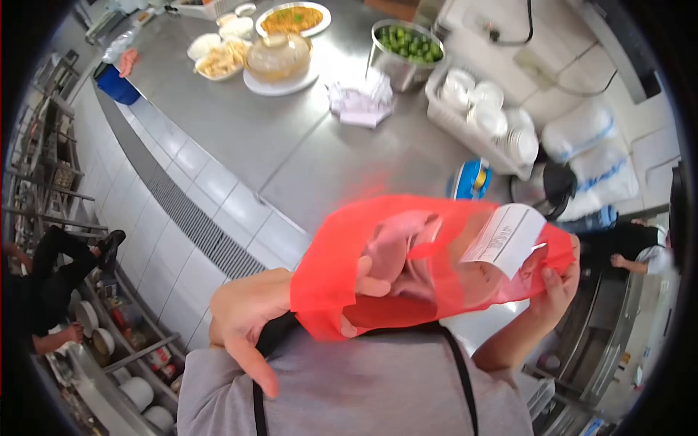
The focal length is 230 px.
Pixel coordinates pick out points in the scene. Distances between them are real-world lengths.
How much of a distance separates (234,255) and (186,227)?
39.2 centimetres

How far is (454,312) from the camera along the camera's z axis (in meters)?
0.205

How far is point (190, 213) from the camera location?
116.6 cm

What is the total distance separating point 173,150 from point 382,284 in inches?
65.82

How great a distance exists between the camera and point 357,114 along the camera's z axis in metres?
0.427

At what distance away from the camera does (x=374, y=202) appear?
1.001ft

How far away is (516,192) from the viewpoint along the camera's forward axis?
433 mm

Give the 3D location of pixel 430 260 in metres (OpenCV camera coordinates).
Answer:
(0.100, 0.050, 0.245)

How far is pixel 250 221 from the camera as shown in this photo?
1.211m

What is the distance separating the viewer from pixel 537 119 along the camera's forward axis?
37.8 centimetres

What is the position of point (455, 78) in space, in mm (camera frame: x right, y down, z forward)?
(264, -330, 409)

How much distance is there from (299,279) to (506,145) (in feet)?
1.590

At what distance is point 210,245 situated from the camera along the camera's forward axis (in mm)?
1168

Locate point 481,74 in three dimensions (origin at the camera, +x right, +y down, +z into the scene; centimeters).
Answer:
(34.5, -36.0, 40.0)

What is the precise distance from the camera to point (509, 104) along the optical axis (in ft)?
1.340
